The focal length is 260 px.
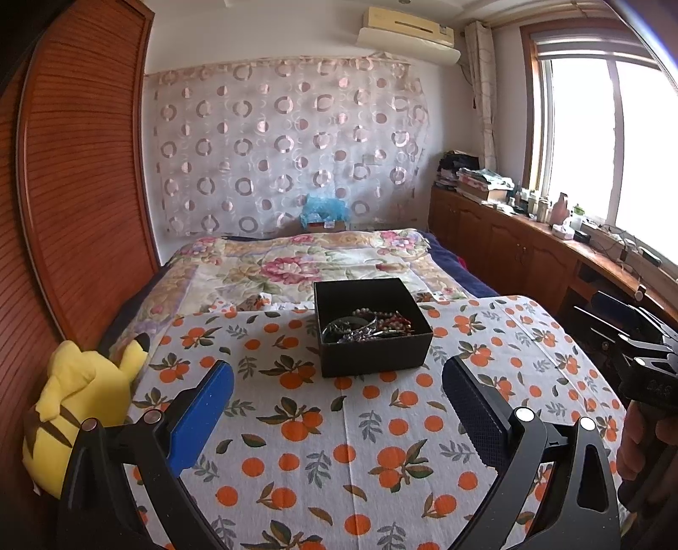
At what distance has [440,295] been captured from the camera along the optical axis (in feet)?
3.16

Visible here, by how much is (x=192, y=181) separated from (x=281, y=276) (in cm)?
136.6

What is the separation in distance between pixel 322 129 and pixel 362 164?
17.24 inches

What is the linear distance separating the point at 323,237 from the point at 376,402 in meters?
1.25

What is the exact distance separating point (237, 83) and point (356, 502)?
7.432 feet

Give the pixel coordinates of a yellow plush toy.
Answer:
(76, 406)

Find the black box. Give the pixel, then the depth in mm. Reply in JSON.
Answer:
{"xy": [373, 351], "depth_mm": 275}

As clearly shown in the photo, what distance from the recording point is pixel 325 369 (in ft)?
0.92

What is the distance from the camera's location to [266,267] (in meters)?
1.16

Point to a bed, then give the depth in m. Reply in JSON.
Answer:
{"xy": [297, 262], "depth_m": 1.204}

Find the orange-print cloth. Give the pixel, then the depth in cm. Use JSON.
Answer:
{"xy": [339, 423], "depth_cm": 23.9}

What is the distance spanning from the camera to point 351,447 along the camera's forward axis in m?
0.22

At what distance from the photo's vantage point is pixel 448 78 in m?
1.61

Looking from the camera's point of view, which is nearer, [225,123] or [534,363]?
[534,363]

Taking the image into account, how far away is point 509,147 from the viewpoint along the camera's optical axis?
1.53m

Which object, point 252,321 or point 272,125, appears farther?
point 272,125

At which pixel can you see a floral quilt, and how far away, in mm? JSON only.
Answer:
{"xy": [271, 271], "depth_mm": 1131}

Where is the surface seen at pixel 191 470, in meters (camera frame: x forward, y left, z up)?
(0.174, 0.141, -0.175)

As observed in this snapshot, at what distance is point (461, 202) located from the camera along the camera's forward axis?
178.3 centimetres

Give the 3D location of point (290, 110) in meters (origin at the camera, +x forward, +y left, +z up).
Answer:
(1.616, 0.365, 1.343)

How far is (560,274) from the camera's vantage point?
0.99 metres

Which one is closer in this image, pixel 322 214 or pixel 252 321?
pixel 252 321
